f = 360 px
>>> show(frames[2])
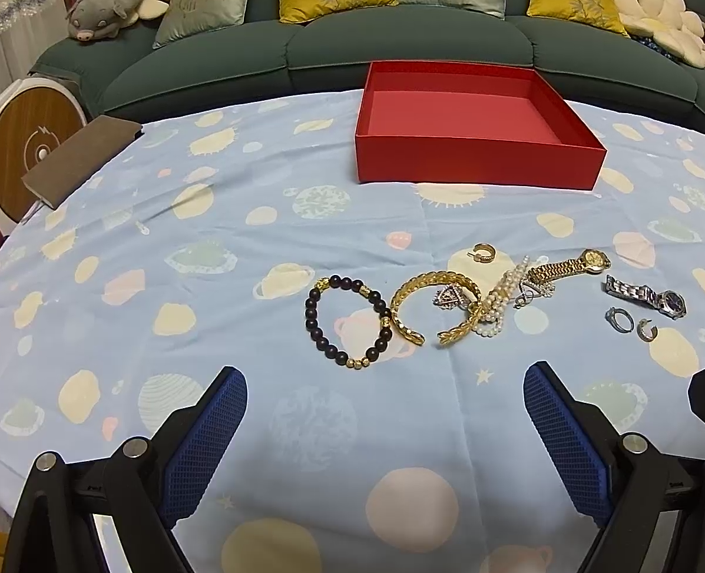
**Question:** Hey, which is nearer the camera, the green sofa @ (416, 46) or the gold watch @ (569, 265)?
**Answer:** the gold watch

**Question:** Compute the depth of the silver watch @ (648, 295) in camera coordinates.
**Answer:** 208 millimetres

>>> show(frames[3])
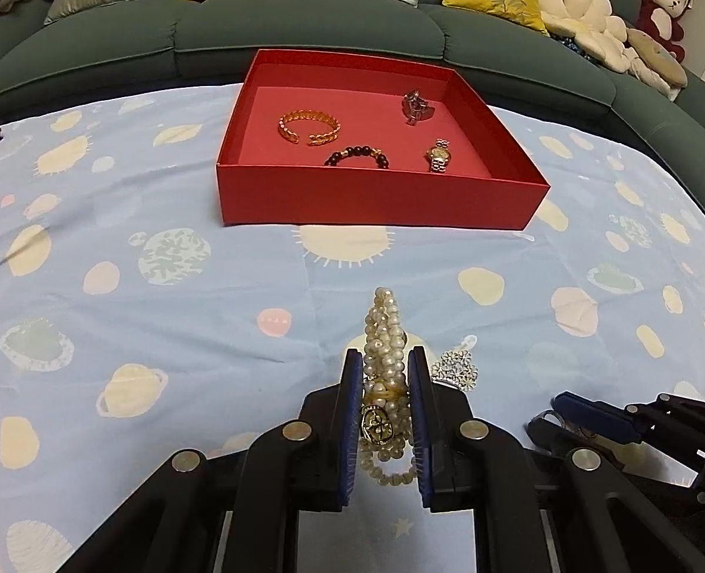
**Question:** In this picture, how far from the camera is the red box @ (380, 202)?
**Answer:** 241 millimetres

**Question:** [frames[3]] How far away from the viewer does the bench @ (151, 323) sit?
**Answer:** 190 millimetres

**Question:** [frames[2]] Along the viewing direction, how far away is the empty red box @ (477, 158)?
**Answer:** 295 millimetres

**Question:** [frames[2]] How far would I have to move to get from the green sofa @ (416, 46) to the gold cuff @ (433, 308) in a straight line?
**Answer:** 883 millimetres

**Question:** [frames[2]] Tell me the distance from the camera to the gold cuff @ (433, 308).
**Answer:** 237 millimetres

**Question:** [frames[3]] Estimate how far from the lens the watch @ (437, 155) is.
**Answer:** 317 millimetres

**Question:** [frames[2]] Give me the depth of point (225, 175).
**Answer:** 364 millimetres

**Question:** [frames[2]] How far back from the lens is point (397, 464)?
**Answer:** 176 millimetres

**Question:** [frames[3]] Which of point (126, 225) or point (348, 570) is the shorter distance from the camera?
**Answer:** point (348, 570)

